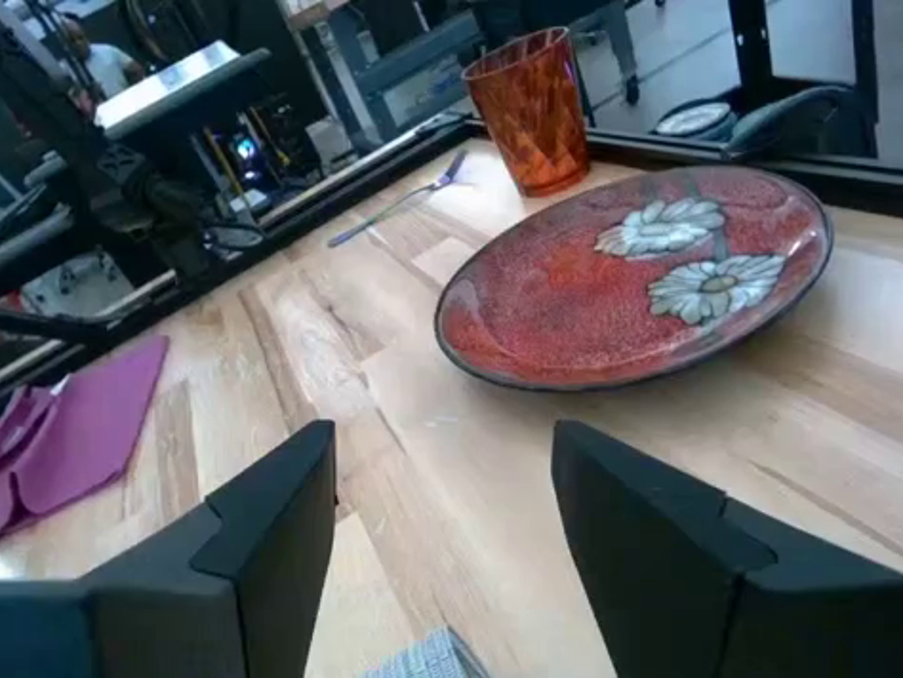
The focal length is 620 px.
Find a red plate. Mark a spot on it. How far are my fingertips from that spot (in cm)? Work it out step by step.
Where the fingertips would meet: at (452, 449), depth ≈ 10.9 cm
Red plate: at (646, 277), depth ≈ 35.8 cm
Forward = object depth - fingertip depth = 35.8 - 10.9 = 24.9 cm
Right of the fingertips ≈ 13.8 cm
Down from the fingertips ≈ -5.8 cm
Distance = √(forward² + right² + down²) = √(24.9² + 13.8² + (-5.8)²) = 29.1 cm
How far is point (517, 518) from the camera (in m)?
0.275
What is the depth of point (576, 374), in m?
0.310
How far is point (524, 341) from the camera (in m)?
0.361
